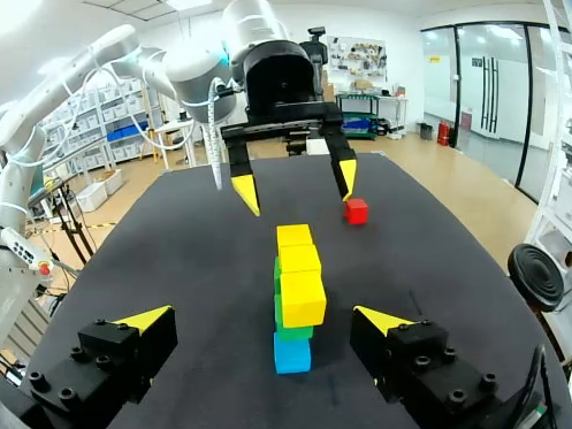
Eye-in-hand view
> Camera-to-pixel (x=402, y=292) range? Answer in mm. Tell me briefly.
257 mm, roughly.
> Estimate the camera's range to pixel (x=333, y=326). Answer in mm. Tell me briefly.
Roughly 228 mm from the viewpoint.
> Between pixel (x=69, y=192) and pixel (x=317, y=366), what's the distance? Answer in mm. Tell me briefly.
Just about 1681 mm.
